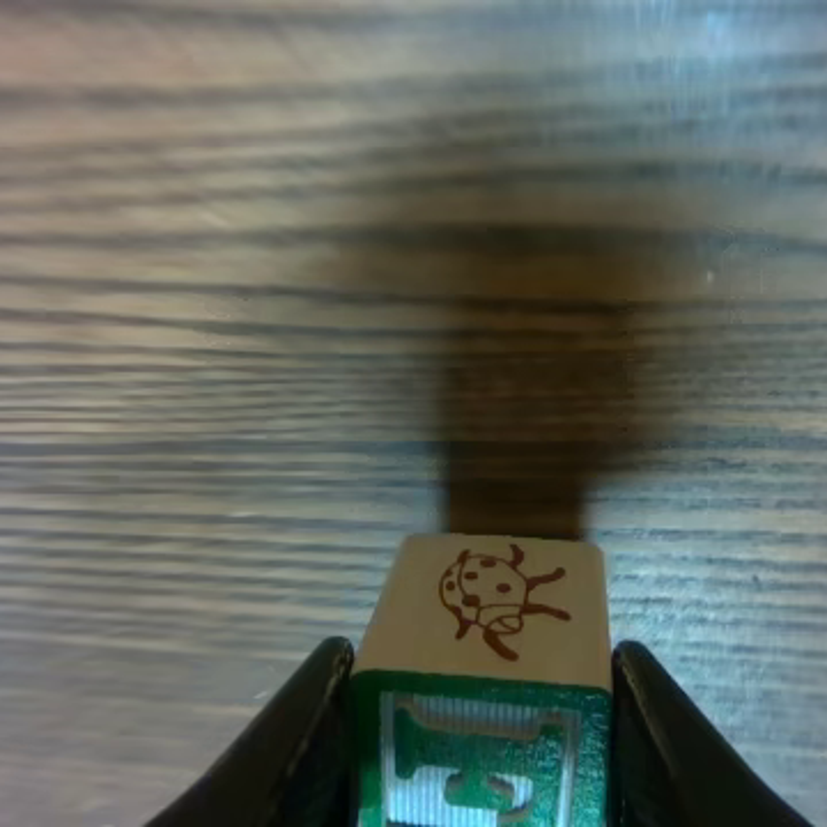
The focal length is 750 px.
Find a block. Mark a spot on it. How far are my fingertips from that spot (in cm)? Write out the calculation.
Where the fingertips would meet: pixel (479, 684), depth ~ 9.5 cm
Block: pixel (478, 685), depth ~ 8.3 cm
Ahead = object depth - fingertip depth = 8.3 - 9.5 = -1.2 cm
Right of the fingertips ~ 0.0 cm
Down from the fingertips ~ -0.4 cm
Straight-line distance = sqrt(ahead**2 + right**2 + down**2) = sqrt((-1.2)**2 + 0.0**2 + (-0.4)**2) = 1.3 cm
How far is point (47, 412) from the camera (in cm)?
13.2
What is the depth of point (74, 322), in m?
0.13
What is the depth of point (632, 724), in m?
0.08
